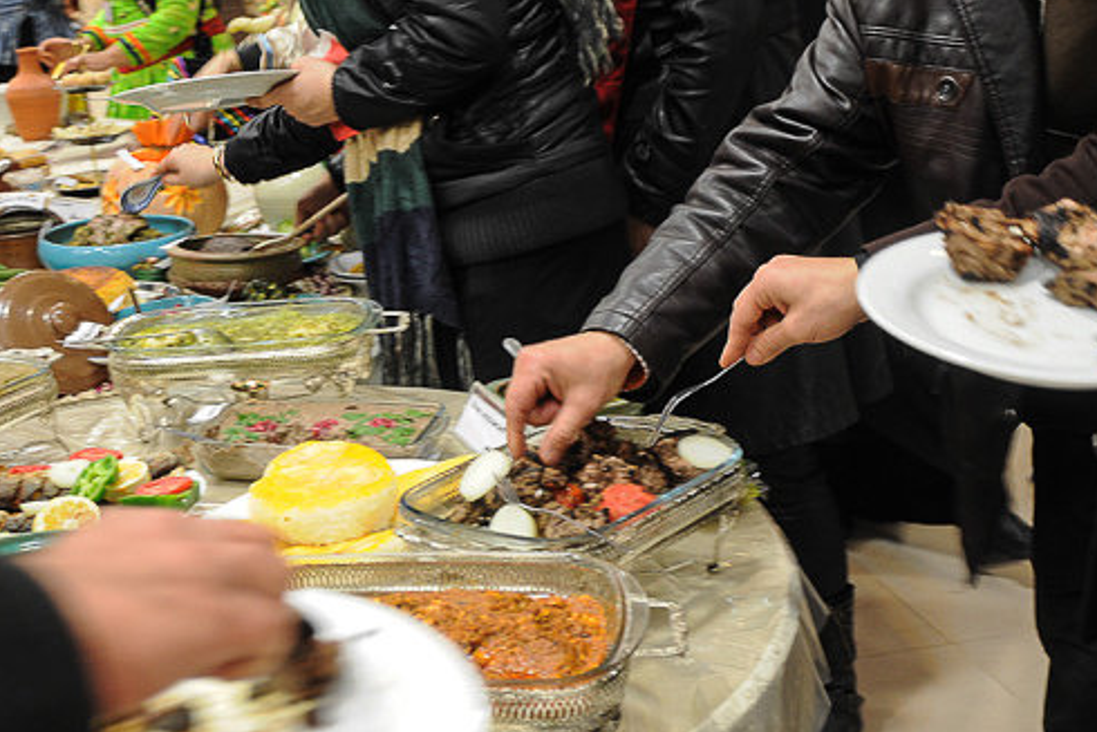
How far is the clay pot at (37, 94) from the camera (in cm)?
616.8
